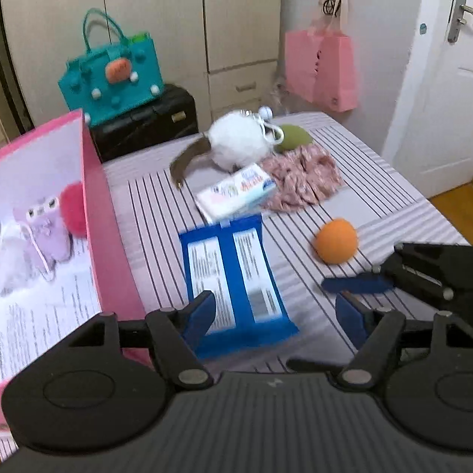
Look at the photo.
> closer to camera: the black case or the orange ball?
orange ball
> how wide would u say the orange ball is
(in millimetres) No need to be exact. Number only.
45
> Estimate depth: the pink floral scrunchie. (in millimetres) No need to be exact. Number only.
300
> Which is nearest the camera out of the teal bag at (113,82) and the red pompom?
red pompom
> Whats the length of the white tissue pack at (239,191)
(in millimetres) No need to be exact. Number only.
82
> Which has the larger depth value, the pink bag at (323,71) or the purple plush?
pink bag
